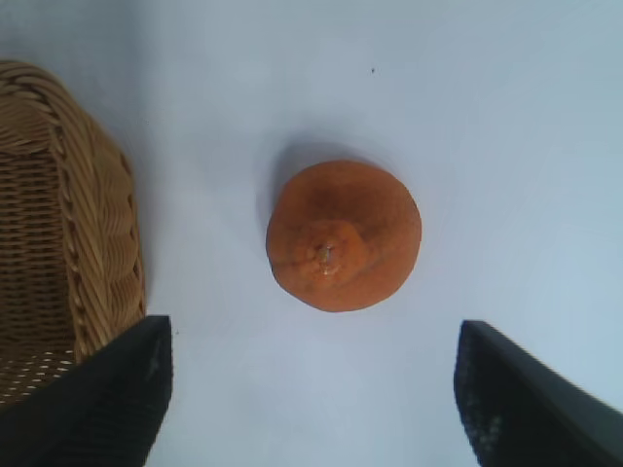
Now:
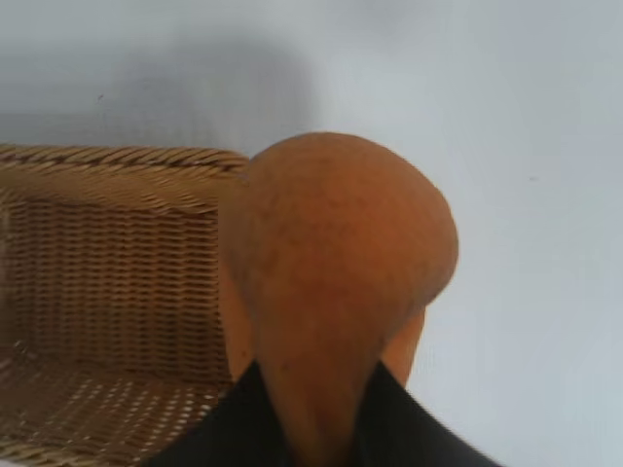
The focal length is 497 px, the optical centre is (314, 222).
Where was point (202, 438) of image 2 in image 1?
on the gripper
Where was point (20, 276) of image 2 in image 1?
out of view
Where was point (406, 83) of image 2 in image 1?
out of view
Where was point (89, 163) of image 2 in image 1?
out of view
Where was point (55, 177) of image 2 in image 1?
out of view
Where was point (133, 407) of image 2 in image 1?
out of view
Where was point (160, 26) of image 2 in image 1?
out of view
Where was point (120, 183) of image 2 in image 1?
out of view
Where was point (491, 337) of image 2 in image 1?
hidden
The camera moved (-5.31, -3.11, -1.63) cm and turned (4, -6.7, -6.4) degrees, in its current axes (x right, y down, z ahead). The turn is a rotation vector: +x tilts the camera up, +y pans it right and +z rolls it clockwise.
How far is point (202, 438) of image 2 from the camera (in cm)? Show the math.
Same point in image 1: it moves with the camera, so can't triangulate
Estimated depth ≈ 7.0 cm
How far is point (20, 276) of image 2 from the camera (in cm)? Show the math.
Same point in image 1: out of view, so can't triangulate
Estimated depth ≈ 38.8 cm
